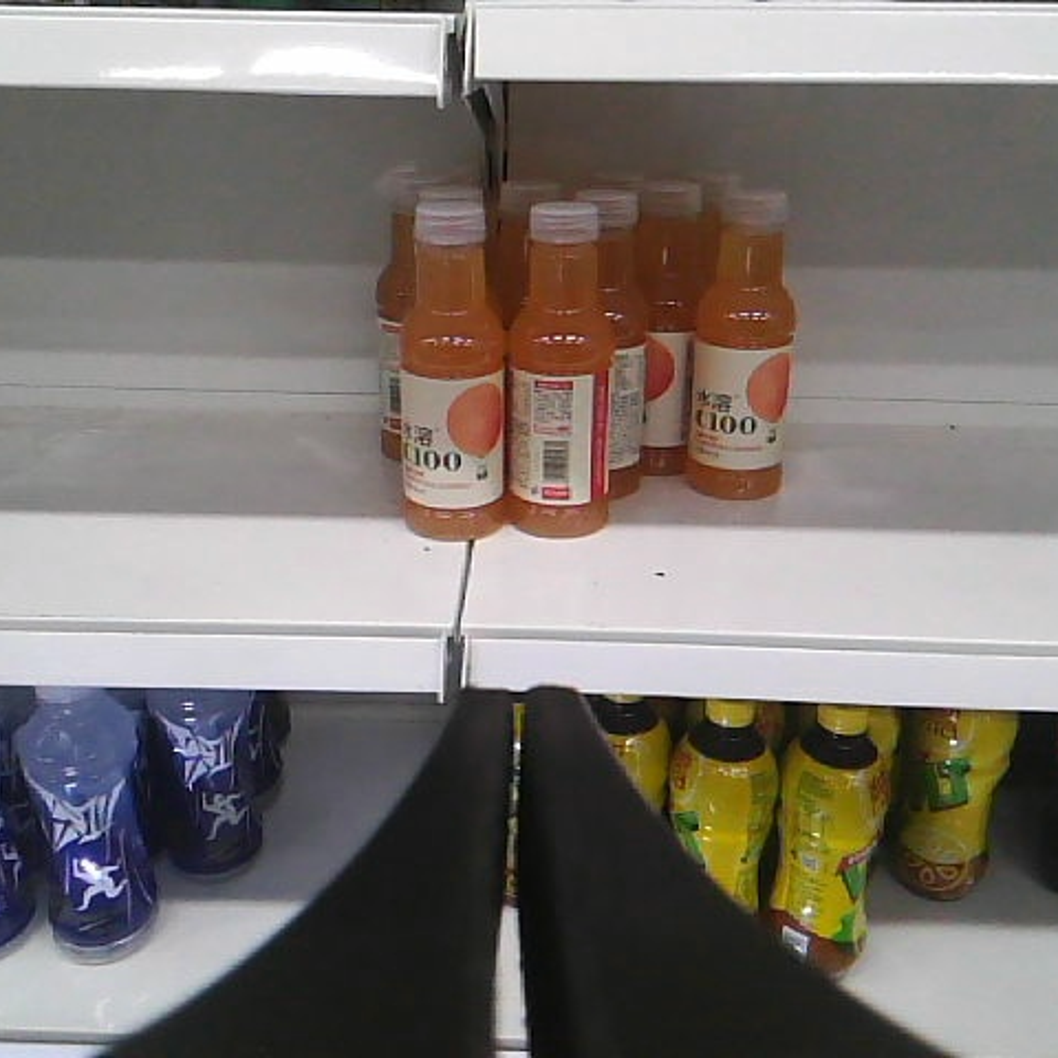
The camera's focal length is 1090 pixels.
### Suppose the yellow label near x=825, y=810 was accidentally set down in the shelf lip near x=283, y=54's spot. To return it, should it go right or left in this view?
right

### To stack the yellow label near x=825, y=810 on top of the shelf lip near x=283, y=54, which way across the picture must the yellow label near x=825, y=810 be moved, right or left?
left

